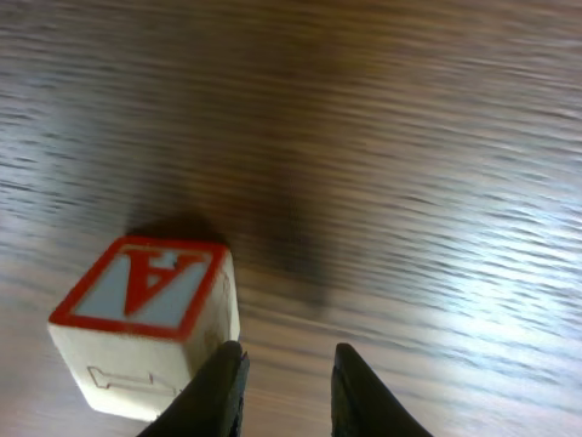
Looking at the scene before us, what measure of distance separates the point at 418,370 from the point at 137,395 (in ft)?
0.244

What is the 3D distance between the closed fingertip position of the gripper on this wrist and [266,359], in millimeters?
26

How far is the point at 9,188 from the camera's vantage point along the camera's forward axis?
97mm

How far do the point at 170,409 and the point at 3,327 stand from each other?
106mm

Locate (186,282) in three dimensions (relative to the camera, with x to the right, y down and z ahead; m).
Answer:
(-0.022, 0.014, 0.084)

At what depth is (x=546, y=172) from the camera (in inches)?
2.94

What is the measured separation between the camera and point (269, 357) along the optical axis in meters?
0.118

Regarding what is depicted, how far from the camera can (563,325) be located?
3.71 inches

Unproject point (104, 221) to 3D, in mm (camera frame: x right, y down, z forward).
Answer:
(-47, 1, 99)

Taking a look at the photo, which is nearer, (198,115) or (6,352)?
(198,115)

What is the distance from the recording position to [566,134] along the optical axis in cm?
7.0

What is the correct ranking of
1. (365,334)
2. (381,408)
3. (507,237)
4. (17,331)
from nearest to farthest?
(381,408)
(507,237)
(365,334)
(17,331)

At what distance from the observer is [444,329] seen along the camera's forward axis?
0.331 feet

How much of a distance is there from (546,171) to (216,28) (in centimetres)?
6.7

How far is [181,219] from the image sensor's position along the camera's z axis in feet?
0.309

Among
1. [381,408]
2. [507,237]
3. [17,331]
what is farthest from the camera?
[17,331]

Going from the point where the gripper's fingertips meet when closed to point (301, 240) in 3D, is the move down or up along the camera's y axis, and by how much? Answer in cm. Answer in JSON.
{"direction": "up", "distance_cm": 2.9}

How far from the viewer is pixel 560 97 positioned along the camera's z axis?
0.221 feet

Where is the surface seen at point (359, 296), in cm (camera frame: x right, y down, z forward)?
(1.7, 2.0, 9.9)

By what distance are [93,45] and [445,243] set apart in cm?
8.2

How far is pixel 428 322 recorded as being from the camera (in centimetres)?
10.0

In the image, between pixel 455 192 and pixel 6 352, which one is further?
pixel 6 352

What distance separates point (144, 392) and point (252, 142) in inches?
2.22

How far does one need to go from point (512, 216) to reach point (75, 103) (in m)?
0.094

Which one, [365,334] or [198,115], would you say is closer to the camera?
[198,115]

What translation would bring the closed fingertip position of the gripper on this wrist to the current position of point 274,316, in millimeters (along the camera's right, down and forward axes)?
(-3, -8, 13)

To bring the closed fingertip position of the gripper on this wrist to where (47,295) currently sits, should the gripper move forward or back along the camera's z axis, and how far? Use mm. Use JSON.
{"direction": "forward", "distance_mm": 24}
